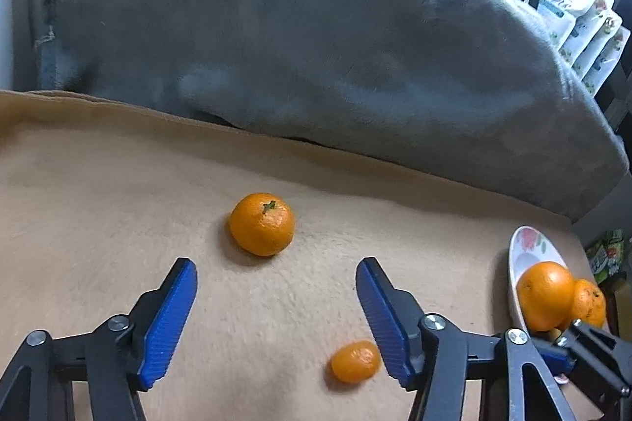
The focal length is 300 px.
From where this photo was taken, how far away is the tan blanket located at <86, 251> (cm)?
13.8 cm.
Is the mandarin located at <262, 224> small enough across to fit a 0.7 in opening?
No.
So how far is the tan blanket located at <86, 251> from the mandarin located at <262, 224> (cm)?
9.9 cm.
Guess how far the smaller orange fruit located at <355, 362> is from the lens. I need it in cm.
13.4 cm.
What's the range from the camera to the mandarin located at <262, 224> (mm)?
159 mm.
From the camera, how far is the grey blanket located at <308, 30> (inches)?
6.3 in.
